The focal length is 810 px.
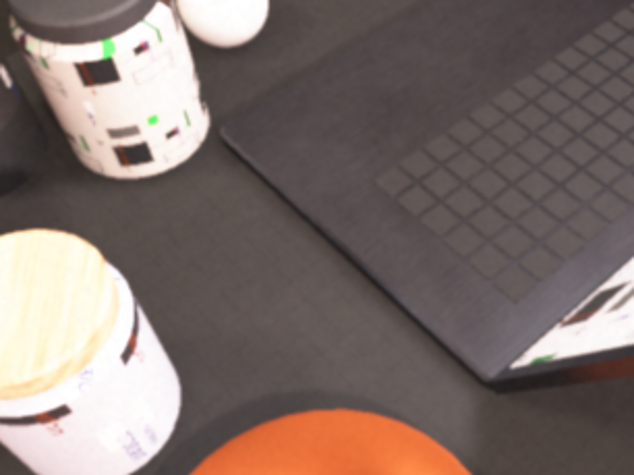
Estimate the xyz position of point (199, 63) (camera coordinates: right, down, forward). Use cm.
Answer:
(-7.5, -11.4, 55.3)

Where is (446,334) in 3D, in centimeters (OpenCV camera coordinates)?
(6.4, 4.8, 39.5)

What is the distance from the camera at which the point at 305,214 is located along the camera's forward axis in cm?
45.4

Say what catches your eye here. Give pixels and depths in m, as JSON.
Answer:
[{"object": "jar", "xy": [52, 357], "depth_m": 0.307}]

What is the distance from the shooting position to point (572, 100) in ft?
1.58

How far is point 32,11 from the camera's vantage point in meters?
0.41

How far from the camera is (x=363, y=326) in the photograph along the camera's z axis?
0.42 meters

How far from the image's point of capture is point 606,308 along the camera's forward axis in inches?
13.59

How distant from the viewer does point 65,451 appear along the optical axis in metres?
0.34

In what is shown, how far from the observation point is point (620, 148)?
1.493 ft

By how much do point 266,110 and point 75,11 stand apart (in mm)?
128

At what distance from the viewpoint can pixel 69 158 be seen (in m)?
0.51
